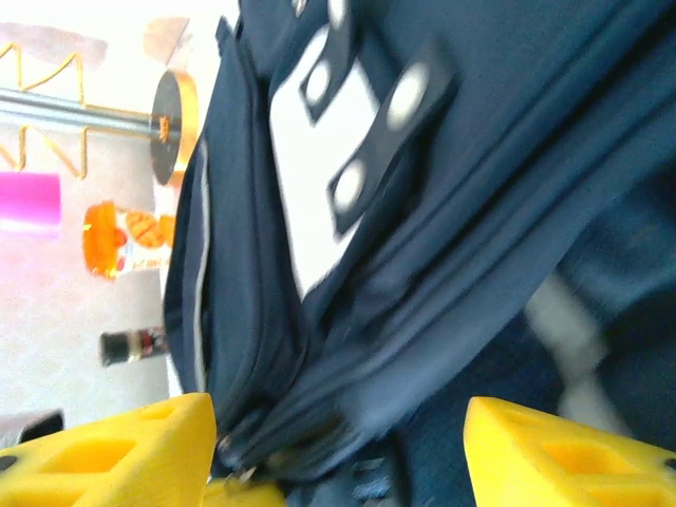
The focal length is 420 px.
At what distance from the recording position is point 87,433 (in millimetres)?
71

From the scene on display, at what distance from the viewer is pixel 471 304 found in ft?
0.348

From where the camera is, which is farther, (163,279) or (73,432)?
(163,279)

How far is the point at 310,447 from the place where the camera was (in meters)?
0.158

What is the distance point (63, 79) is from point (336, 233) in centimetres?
68.7

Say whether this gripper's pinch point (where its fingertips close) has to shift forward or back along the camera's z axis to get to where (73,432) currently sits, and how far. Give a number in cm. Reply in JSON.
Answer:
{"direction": "back", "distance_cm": 2.2}

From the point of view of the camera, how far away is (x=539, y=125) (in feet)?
0.298

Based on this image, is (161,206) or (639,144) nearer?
(639,144)

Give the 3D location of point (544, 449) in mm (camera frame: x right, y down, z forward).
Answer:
(34, 32, 68)

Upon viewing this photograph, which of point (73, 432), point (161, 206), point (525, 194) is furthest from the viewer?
point (161, 206)

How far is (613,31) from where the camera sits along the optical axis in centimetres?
7.9

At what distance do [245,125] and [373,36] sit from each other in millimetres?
96

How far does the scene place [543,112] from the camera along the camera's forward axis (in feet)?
0.293

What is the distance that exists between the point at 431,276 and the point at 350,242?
0.094 ft

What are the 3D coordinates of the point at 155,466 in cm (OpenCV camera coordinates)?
(-2.9, 3.4, 6.6)

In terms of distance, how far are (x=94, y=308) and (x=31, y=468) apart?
0.701m

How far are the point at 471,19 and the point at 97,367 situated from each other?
724 mm

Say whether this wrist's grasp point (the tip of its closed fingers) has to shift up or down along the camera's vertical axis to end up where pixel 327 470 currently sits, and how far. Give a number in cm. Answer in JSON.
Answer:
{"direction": "down", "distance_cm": 4.9}

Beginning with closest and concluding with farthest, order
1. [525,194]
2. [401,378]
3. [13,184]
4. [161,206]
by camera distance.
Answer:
[525,194]
[401,378]
[13,184]
[161,206]

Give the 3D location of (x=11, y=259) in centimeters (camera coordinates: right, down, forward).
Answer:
(-48.9, 0.3, 61.6)

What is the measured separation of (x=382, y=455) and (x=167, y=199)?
565mm

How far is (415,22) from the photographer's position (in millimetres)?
121

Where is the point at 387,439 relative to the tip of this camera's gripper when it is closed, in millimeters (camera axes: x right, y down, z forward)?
(18, 33, 63)

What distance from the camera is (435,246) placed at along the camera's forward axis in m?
0.110

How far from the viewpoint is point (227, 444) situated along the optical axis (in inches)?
7.36

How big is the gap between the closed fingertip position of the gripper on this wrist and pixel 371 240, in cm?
5.4

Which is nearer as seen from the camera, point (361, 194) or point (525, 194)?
point (525, 194)
